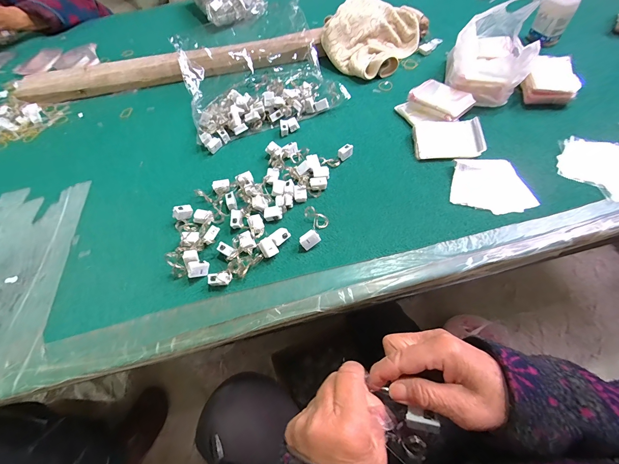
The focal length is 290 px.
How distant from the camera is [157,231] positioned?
0.472m

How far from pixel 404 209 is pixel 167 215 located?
15.31 inches

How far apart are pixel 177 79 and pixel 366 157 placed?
52.5cm

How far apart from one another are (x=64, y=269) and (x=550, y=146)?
0.814m

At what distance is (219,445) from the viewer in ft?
1.286

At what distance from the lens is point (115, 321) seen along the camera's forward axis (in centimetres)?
39.7

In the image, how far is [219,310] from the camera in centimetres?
39.1

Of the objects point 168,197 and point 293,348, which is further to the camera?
point 293,348

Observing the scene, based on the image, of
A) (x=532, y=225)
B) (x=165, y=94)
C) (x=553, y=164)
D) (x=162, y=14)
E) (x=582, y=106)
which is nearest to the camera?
(x=532, y=225)

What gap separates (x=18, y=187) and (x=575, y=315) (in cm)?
145.4

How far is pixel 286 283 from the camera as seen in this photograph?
401 millimetres

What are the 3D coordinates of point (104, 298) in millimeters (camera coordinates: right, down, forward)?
(-293, 94, 418)

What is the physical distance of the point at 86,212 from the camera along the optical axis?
1.664ft

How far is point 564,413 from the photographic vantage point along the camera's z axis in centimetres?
21.2

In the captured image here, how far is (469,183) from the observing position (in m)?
0.455

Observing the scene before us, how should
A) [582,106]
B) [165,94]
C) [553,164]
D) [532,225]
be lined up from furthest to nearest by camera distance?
[165,94]
[582,106]
[553,164]
[532,225]

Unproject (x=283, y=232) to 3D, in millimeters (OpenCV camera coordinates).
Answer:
(-38, 0, 426)

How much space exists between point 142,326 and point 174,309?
0.044 m

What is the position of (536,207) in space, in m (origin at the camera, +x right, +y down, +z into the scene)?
(0.340, -0.037, 0.427)

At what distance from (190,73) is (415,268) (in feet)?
2.095

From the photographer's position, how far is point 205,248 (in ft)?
1.446

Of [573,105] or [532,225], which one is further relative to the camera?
[573,105]

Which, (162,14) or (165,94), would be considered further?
(162,14)
